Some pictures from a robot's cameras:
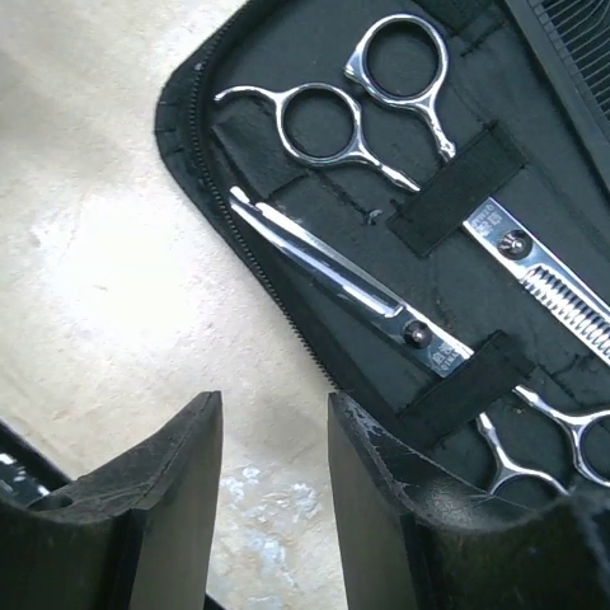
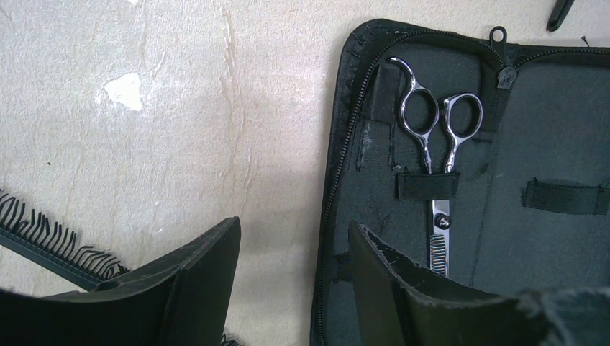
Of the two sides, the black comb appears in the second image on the left.
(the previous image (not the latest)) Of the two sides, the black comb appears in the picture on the right.
